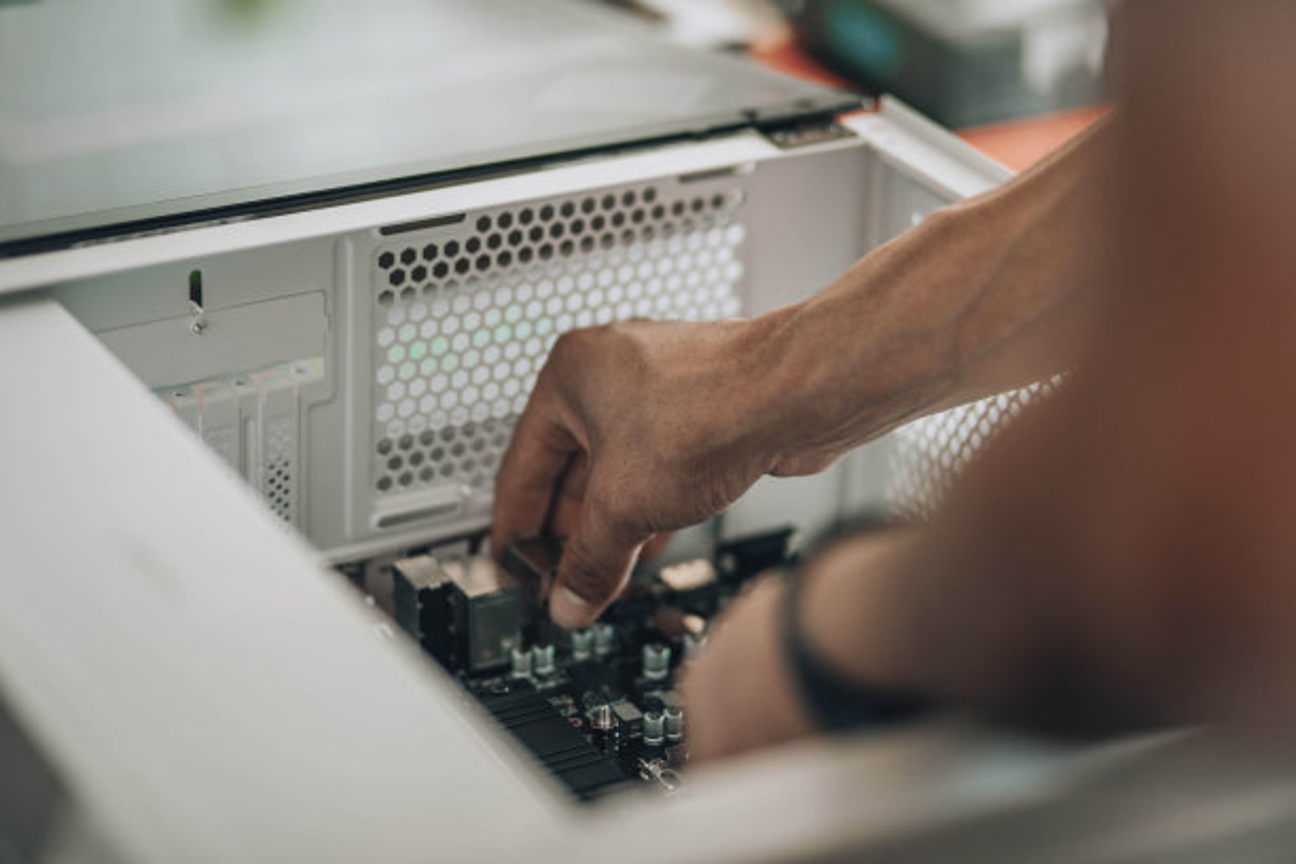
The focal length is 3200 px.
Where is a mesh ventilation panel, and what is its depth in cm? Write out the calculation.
Pixel: (522, 308)
Edge pixels: (373, 405), (738, 189)
Apparent size = √((738 - 373)² + (405 - 189)²) = 424 px
True size ≈ 20.2 cm
Distance from the camera = focal length · true size / apparent size = 3200 · 20.2 / 424 = 152.5 cm
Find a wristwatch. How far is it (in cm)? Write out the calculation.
Pixel: (829, 680)
Edge pixels: (786, 572), (871, 725)
Apparent size = √((871 - 786)² + (725 - 572)²) = 175 px
True size ≈ 5.8 cm
Distance from the camera = focal length · true size / apparent size = 3200 · 5.8 / 175 = 106.1 cm
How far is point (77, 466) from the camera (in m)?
1.179
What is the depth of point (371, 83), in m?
1.617
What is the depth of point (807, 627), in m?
1.076
